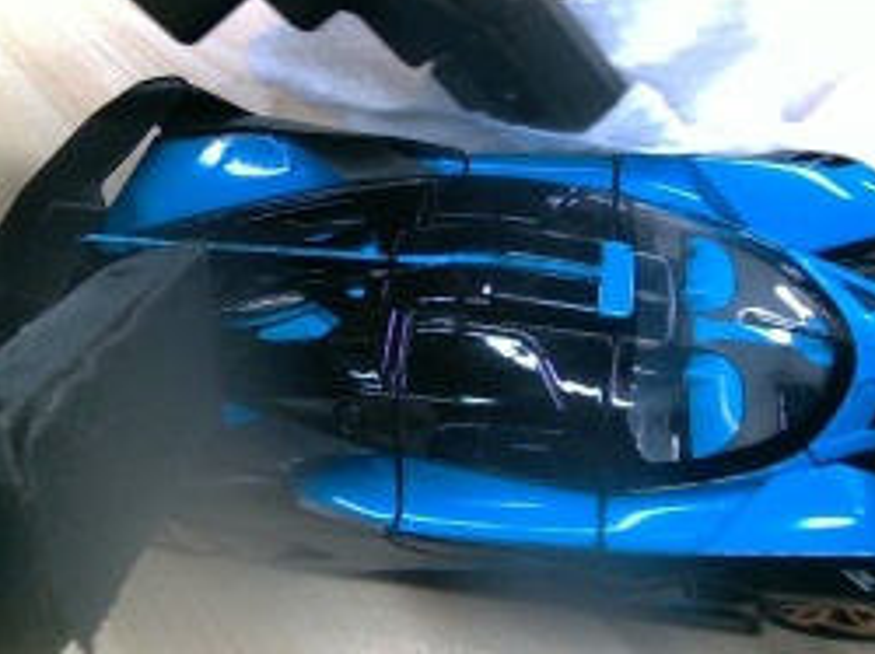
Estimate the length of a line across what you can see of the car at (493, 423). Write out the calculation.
Actual size ≈ 5.9 cm
Edge pixels: (475, 569), (528, 157)
Apparent size = sqrt((528 - 475)^2 + (569 - 157)^2) = 415 px
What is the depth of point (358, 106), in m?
0.14
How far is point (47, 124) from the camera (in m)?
0.17
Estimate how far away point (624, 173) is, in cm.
11.7
